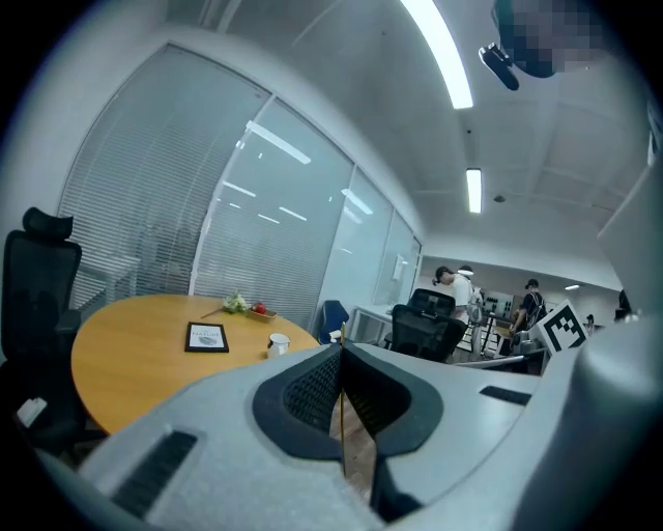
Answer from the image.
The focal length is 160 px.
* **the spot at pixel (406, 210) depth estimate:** 2.7 m
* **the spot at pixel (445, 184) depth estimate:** 2.8 m
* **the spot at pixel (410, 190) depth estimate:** 2.8 m
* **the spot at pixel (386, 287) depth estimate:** 2.6 m
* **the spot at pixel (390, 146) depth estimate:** 2.1 m
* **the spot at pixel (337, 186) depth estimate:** 1.5 m
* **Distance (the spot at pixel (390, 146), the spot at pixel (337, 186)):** 1.5 m
